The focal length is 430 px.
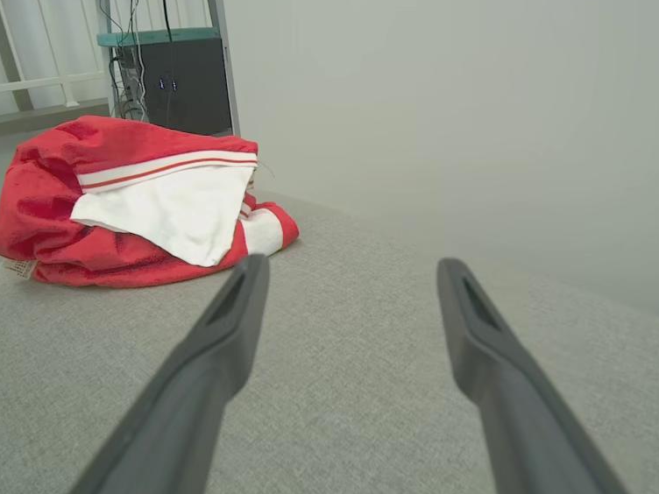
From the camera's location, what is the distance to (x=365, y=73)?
0.768 m

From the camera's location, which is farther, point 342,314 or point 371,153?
point 371,153

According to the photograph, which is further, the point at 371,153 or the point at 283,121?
the point at 283,121

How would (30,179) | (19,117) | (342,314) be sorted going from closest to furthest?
(342,314), (30,179), (19,117)

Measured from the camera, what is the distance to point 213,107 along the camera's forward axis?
2234mm

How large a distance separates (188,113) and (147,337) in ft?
6.698

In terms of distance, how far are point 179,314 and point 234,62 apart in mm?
841

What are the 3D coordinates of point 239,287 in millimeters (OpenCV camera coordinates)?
(-20, 9, 97)

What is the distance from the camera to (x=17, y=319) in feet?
1.144

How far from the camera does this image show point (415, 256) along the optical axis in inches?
16.51

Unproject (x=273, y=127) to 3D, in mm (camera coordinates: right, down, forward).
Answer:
(-129, -279, 1008)

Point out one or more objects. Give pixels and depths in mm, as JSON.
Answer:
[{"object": "garment", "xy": [141, 202], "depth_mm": 396}]

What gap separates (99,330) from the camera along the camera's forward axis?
325 mm

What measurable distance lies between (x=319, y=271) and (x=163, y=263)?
0.135m

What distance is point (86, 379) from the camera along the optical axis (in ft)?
0.926

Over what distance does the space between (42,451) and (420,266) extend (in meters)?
0.302

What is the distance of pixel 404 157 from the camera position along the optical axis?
2.547 feet

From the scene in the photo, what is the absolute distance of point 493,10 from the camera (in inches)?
22.70
